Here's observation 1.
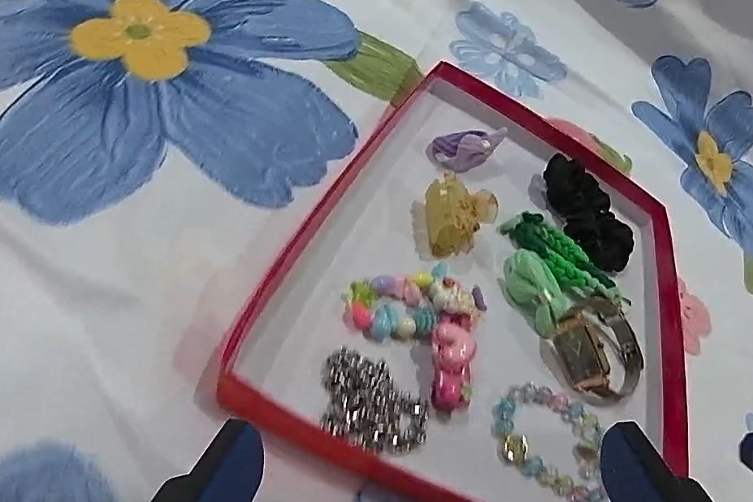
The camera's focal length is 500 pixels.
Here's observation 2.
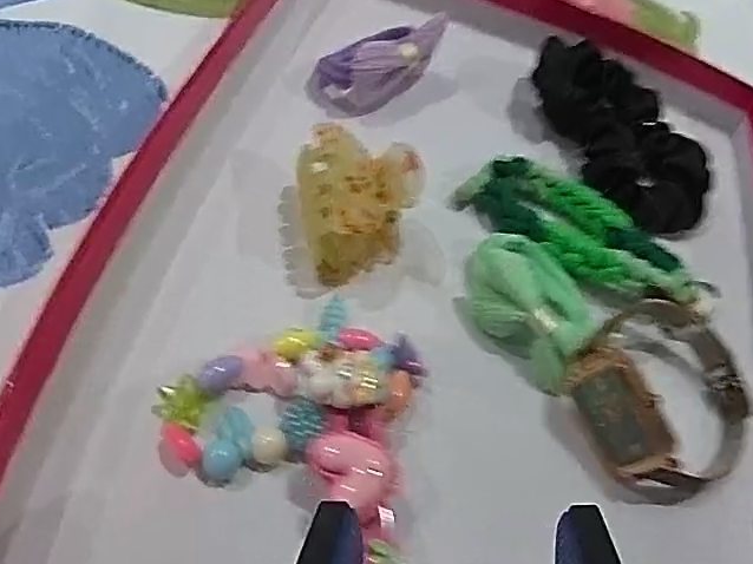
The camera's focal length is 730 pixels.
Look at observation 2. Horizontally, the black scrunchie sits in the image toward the right.
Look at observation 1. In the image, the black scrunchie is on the right.
